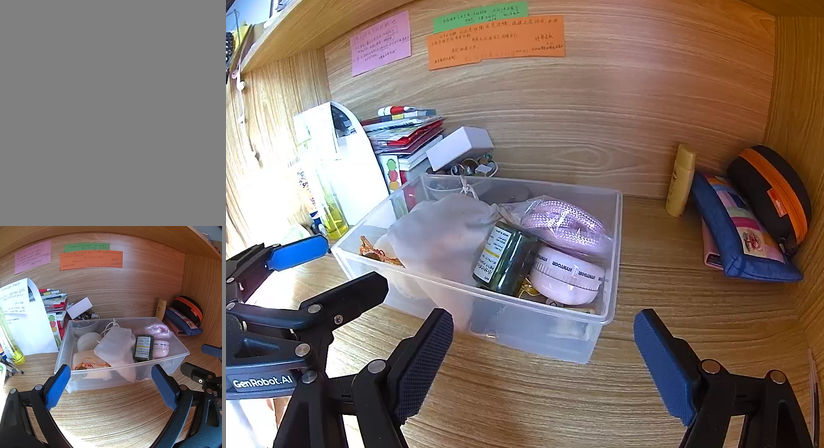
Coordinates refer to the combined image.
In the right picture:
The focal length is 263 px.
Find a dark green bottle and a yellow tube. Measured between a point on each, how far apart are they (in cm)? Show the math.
Dark green bottle: at (505, 257), depth: about 19.5 cm
Yellow tube: at (680, 180), depth: about 31.0 cm
Difference across the image: about 23.3 cm
Depth difference = 31.0 - 19.5 = 11.5 cm
Straight-line distance = sqrt(difference across the image^2 + depth difference^2) = sqrt(23.3^2 + 11.5^2) = 26.0 cm
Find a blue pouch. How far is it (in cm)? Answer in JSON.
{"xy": [740, 233], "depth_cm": 21.7}
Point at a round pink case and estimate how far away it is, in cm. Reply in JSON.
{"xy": [567, 276], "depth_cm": 19.5}
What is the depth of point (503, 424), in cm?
15.6
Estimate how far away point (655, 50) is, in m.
0.25
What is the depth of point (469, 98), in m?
0.34
